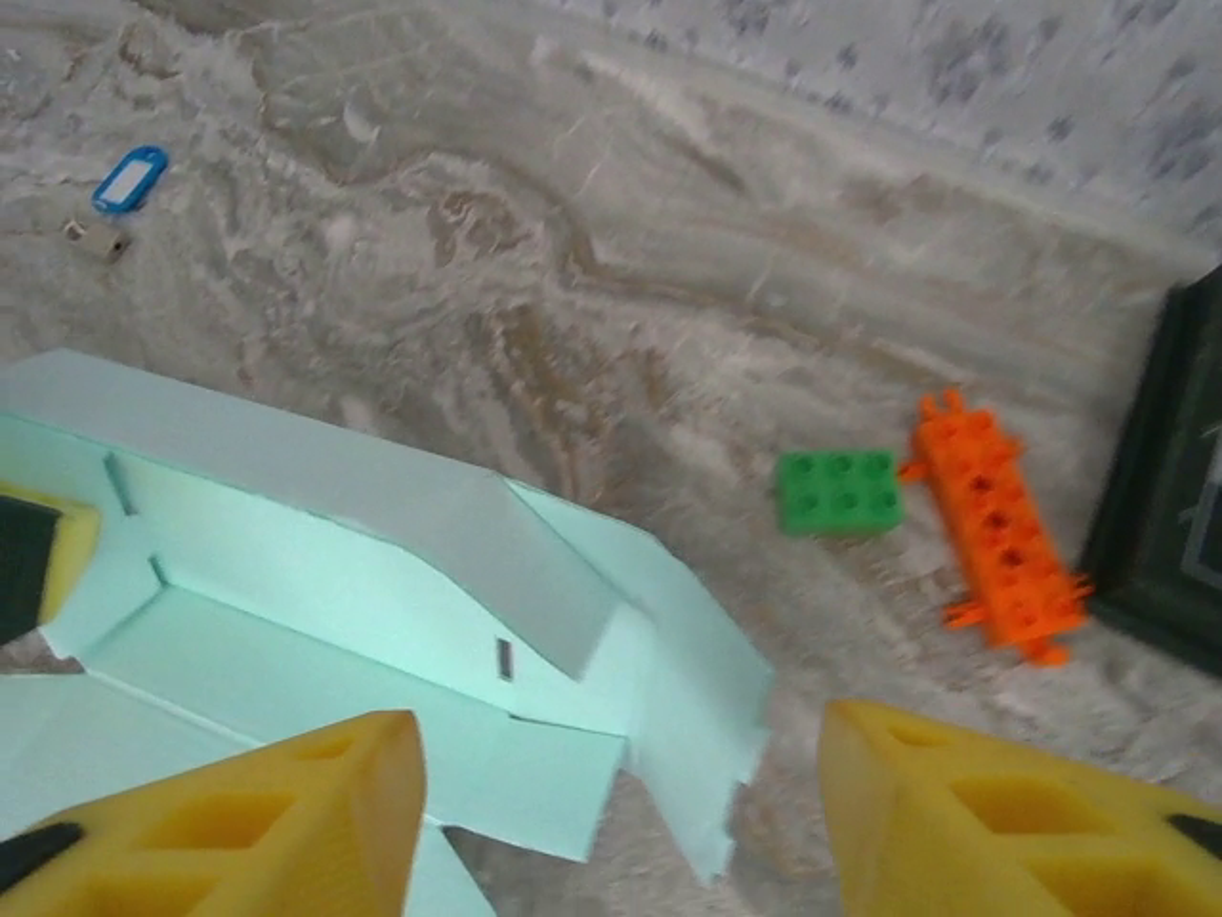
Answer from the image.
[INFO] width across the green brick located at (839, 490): 35 mm.
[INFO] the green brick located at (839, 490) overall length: 51 mm.
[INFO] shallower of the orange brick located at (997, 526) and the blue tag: The orange brick.
